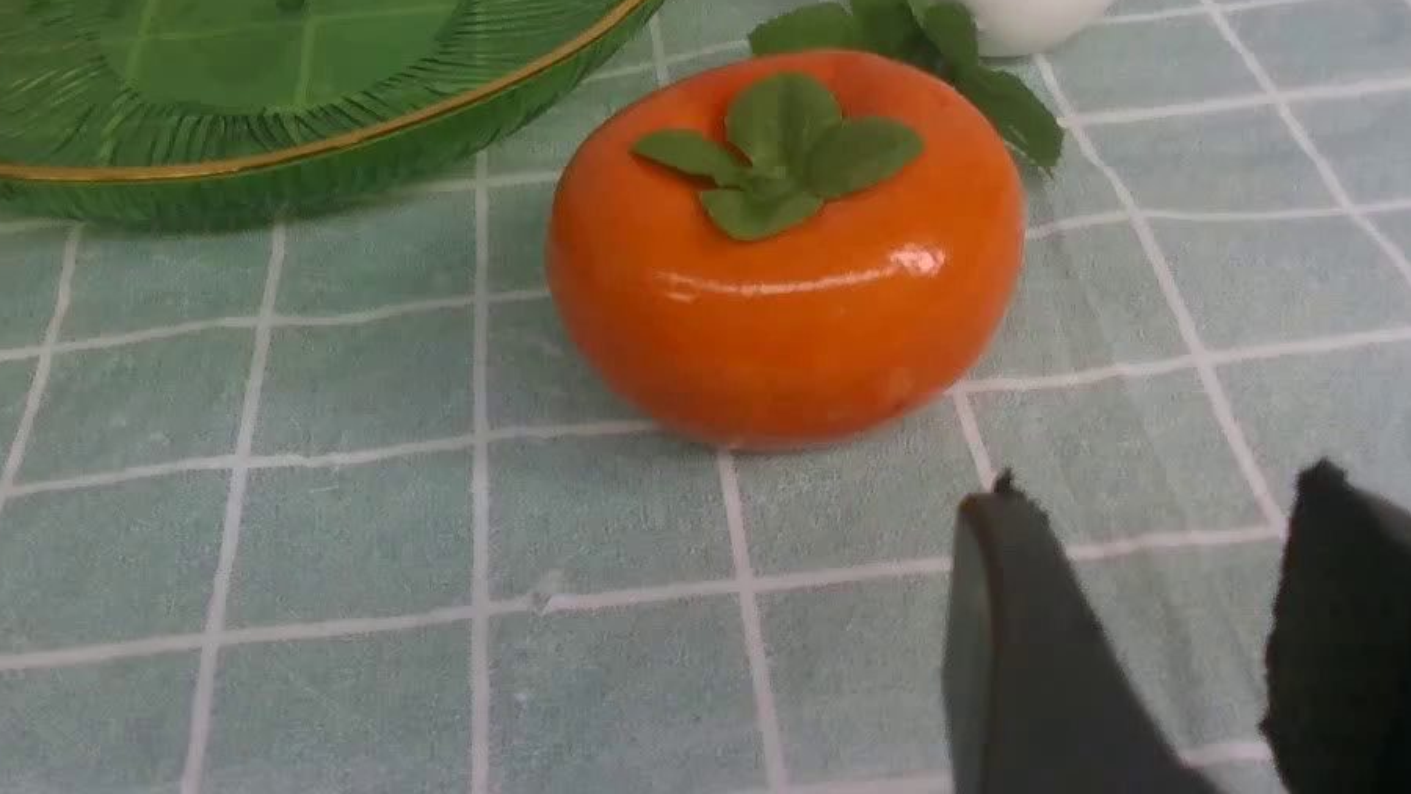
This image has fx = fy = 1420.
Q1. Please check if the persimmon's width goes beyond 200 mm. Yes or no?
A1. No

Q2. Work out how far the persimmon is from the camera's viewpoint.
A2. Looks like 237 mm.

